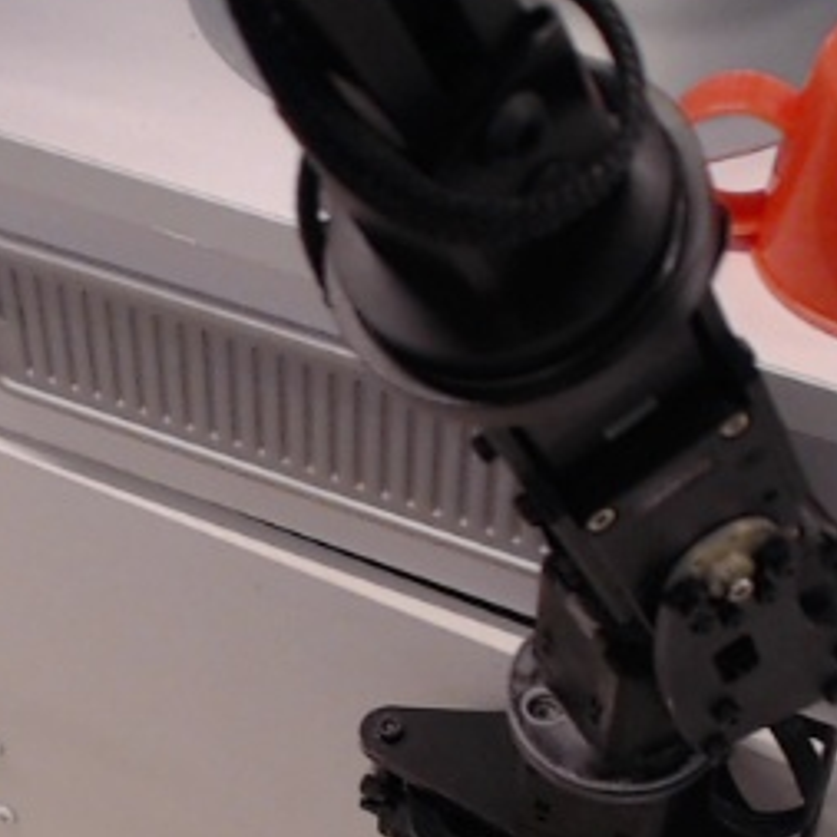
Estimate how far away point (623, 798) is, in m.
0.353
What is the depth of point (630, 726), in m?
0.339
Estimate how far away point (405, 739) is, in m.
0.414
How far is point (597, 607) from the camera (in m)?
0.334
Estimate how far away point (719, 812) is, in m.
0.399
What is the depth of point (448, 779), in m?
0.408
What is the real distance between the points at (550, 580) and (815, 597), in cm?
4.4
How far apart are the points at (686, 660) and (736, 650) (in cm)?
3.0
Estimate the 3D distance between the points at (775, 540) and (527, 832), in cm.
11.0
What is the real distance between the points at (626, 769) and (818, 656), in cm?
3.9
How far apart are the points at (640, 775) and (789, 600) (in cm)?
5.3
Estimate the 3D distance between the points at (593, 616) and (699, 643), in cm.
2.8
